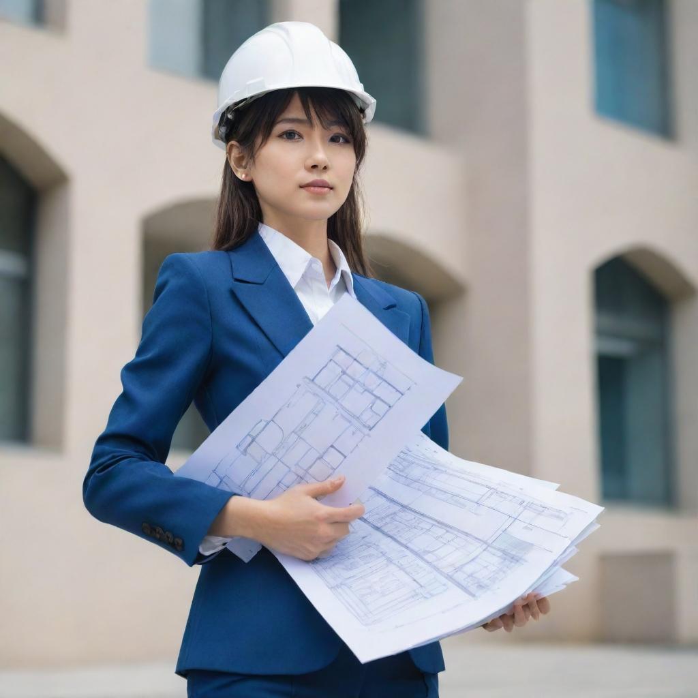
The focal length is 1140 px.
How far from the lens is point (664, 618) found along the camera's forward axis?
857cm

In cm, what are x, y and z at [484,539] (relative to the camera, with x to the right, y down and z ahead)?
(17, 23, 140)

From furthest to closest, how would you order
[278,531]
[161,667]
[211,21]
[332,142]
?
[211,21] → [161,667] → [332,142] → [278,531]

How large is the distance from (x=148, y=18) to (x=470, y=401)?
388cm

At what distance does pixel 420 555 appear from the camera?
1.38 metres

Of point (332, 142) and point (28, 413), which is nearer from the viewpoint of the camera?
point (332, 142)

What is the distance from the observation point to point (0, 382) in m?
7.20

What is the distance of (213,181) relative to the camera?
787 cm

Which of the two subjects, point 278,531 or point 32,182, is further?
point 32,182

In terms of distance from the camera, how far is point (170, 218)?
805 cm

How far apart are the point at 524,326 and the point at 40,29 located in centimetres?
422

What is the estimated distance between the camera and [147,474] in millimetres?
1333

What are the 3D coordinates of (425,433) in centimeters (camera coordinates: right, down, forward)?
(11, 12, 162)

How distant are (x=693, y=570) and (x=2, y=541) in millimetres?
5063

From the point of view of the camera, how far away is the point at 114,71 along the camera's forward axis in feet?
24.0

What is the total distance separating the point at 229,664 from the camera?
1.32m

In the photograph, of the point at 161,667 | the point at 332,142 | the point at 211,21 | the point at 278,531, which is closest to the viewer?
the point at 278,531

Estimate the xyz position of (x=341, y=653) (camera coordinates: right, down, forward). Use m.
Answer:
(-0.01, 0.37, 1.37)

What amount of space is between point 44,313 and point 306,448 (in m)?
6.13

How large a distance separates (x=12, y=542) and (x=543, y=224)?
4.85 m

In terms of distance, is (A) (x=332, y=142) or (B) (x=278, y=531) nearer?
(B) (x=278, y=531)

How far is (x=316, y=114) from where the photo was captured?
4.98 feet

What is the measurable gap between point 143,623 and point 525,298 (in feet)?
12.9
